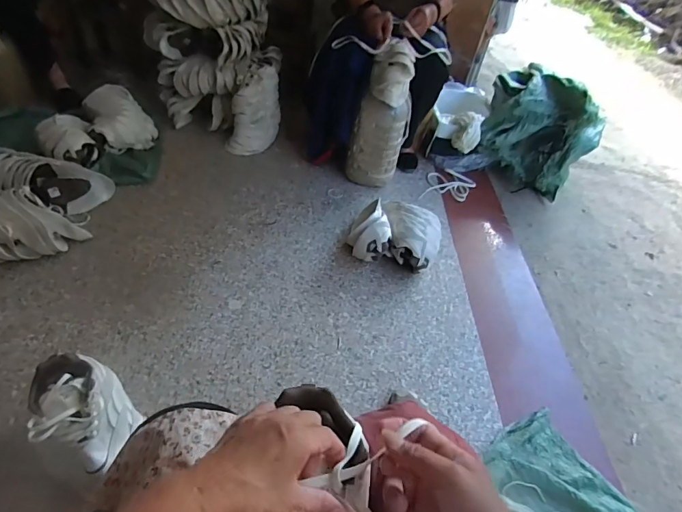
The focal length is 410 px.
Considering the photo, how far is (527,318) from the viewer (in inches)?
48.96

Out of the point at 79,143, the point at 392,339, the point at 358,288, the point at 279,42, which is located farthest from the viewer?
the point at 279,42

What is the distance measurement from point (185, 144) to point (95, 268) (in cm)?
69.5

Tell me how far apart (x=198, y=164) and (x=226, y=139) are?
0.235 metres

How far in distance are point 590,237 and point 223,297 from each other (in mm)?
1403

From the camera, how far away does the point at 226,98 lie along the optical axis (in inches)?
64.78

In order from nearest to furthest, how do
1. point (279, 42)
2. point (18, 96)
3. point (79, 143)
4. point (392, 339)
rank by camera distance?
point (392, 339)
point (79, 143)
point (18, 96)
point (279, 42)

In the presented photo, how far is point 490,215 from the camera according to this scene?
1538 mm

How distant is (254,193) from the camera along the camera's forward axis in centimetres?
139.3

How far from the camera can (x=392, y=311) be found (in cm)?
111.9

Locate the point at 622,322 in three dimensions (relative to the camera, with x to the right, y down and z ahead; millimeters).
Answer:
(845, 200, 1322)

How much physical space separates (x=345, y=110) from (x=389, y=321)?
2.360 ft

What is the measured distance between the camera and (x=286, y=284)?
1125mm

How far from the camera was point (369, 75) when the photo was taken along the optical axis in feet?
4.378

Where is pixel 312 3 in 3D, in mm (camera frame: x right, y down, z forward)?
(-131, -1137, 1869)

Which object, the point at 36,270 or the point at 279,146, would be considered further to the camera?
the point at 279,146

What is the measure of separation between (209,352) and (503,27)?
86.51 inches

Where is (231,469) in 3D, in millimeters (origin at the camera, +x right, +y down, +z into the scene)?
(-76, 146, 280)

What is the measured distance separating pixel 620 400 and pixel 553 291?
34.4 cm

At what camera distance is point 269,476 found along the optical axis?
0.933 feet

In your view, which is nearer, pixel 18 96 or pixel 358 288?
pixel 358 288

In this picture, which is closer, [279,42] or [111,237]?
[111,237]

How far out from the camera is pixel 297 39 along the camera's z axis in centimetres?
191.0
